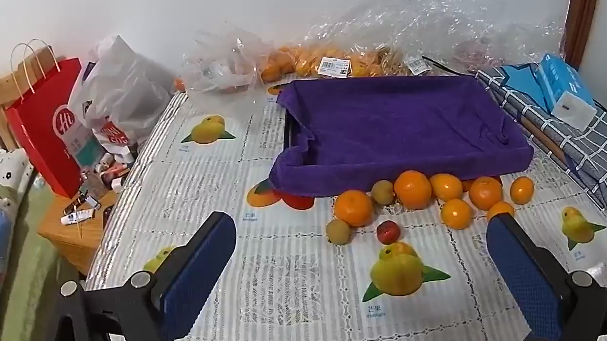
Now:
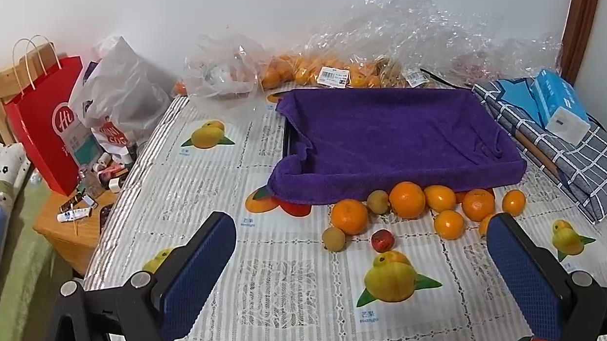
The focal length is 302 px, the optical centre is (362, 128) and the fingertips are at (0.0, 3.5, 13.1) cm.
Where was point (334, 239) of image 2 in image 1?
[338, 232]
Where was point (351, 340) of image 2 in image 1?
[358, 336]
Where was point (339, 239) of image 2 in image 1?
[343, 231]
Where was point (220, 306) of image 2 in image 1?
[222, 304]
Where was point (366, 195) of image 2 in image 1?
[371, 186]
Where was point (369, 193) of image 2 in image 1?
[373, 184]
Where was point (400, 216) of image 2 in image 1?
[406, 206]
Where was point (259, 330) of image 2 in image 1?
[262, 328]
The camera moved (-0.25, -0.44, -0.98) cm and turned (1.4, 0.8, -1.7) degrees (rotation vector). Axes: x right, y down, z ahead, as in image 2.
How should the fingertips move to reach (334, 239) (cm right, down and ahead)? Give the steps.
Same point in image 1: (338, 232)
Lens distortion: small
Without the rotation = (338, 232) rotated by (-1.4, -0.8, 1.7) degrees = (330, 240)
Disparity in x = 330 − 334 = -4 px, too small to triangulate
Depth ≈ 29.8 cm
Right of the camera ≈ -3.0 cm
Down from the camera ≈ 11.6 cm
From the fingertips = (right, down, depth) − fingertips = (-3.0, 11.6, 29.8) − (0.0, 3.5, 13.1) = (-3.0, 8.1, 16.7) cm
Would closing now pinch that exact spot? no
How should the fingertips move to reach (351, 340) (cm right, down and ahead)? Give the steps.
Same point in image 1: (358, 336)
Lens distortion: too large to triangulate
Depth ≈ 22.2 cm
Right of the camera ≈ -1.0 cm
Down from the camera ≈ 19.0 cm
From the fingertips = (right, down, depth) − fingertips = (-1.0, 19.0, 22.2) − (0.0, 3.5, 13.1) = (-1.0, 15.5, 9.1) cm
Would closing now pinch that exact spot? no
